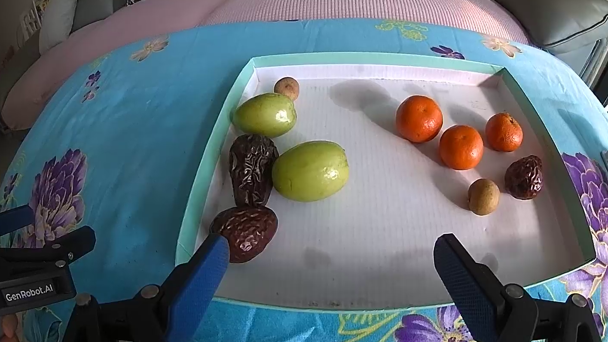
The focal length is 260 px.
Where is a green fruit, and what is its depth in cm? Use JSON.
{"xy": [310, 171], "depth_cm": 16.0}
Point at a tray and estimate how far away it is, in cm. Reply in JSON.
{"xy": [358, 248], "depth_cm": 16.6}
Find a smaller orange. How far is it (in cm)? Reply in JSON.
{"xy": [503, 132], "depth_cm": 19.0}
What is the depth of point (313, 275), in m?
0.157
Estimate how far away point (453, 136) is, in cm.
18.4
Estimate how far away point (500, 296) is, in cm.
6.2
